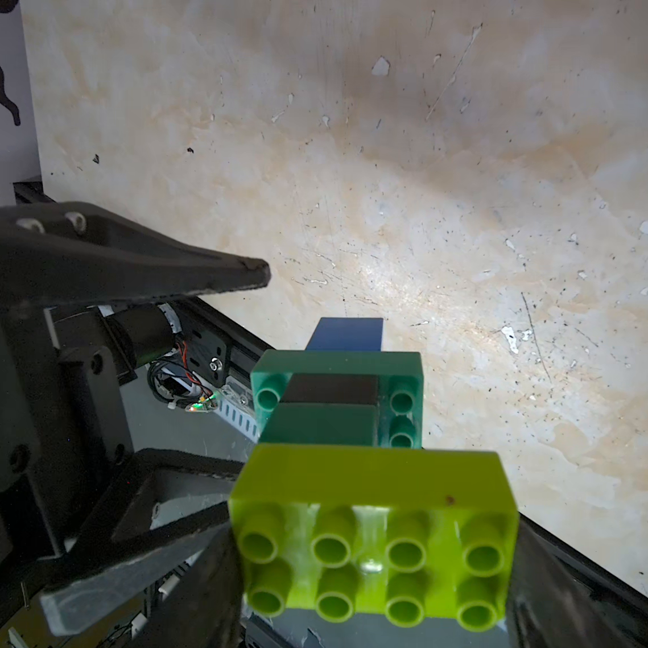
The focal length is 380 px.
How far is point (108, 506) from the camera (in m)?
0.149
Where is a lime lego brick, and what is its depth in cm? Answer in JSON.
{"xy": [374, 529], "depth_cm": 8.1}
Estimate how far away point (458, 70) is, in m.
0.247
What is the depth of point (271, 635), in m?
0.618
